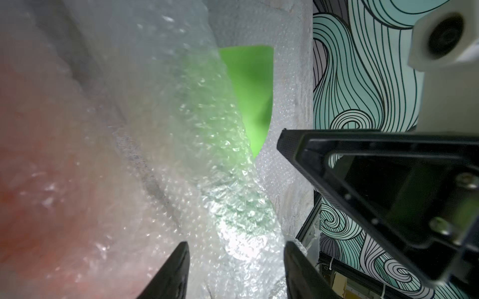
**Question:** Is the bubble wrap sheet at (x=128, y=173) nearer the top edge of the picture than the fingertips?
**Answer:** yes

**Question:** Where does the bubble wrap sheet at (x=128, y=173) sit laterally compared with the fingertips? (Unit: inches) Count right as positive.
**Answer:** -3.6

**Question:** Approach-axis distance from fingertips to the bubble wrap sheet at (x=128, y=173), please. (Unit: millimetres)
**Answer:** 56

